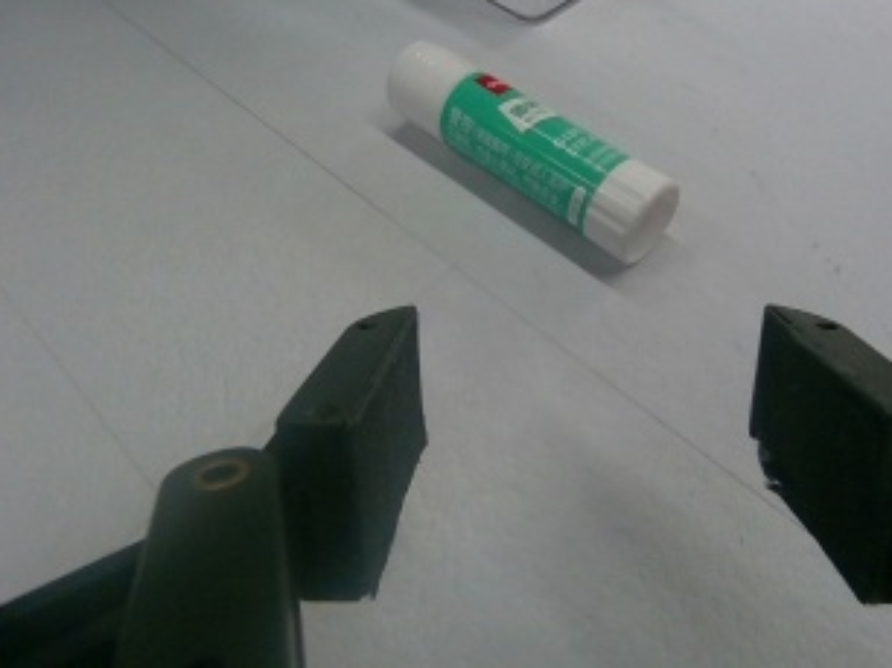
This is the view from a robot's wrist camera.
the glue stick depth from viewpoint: 17.5 cm.
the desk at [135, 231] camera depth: 19.2 cm.
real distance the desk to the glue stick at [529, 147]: 12.3 cm.
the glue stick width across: 2.4 cm.
